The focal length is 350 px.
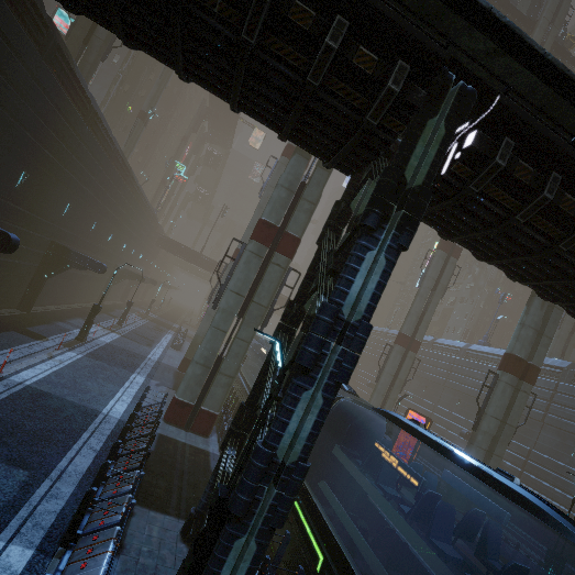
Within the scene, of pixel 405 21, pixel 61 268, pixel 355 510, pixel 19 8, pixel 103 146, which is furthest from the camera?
pixel 103 146

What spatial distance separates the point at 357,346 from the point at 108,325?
29008 millimetres

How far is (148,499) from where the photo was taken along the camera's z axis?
9421mm

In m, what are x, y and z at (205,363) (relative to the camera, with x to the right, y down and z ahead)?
(-3.74, 3.48, 15.62)

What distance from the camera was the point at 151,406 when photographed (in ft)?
48.7

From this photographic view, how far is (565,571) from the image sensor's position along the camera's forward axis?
2093cm

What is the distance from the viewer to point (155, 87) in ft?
138

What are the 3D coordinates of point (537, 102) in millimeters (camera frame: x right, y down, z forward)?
(4975, -3651, 7386)

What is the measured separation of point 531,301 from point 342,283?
726 inches

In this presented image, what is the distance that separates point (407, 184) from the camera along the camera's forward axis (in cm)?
724

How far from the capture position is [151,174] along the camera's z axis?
8092 cm

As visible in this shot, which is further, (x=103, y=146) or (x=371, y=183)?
(x=103, y=146)

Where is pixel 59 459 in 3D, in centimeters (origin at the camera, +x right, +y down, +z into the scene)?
(-636, 481, 940)

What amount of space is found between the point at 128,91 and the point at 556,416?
60414 millimetres

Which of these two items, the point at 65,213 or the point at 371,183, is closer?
the point at 371,183

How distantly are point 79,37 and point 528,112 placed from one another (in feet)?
93.4

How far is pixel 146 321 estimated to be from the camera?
43381 millimetres

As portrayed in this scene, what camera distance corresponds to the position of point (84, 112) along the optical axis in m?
20.9

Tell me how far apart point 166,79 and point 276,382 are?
46.8 metres

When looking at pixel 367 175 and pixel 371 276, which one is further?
pixel 367 175

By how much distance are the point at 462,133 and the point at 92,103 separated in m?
22.5

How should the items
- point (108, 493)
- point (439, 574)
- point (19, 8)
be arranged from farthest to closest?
point (19, 8) > point (108, 493) > point (439, 574)

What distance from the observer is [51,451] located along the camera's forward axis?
31.3ft
